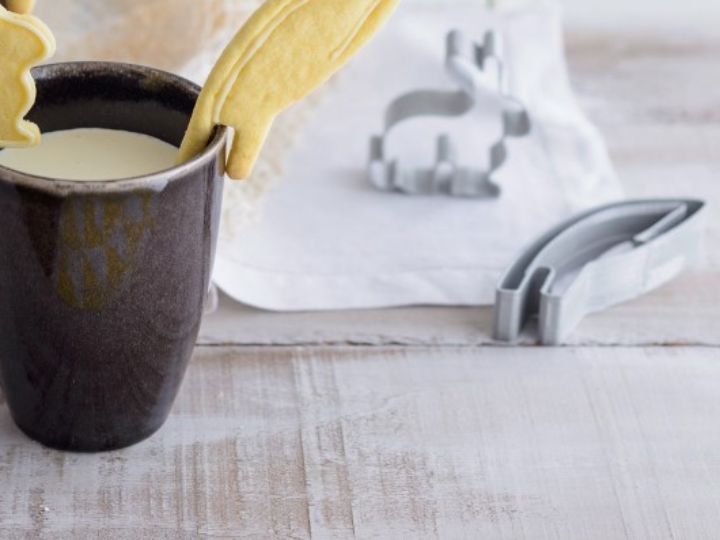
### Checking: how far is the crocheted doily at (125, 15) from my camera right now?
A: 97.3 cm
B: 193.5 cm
A

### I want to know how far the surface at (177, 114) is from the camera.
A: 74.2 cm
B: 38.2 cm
A

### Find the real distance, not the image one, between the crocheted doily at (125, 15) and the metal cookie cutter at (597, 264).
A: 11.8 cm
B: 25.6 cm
B

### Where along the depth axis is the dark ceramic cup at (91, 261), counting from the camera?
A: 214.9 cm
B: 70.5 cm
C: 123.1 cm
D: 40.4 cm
B

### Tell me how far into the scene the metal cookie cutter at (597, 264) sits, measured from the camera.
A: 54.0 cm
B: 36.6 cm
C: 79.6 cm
C

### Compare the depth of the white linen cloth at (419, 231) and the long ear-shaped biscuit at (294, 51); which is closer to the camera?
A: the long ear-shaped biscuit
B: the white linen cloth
A

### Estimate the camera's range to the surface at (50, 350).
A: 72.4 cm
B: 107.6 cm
A

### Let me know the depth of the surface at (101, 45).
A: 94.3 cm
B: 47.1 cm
A

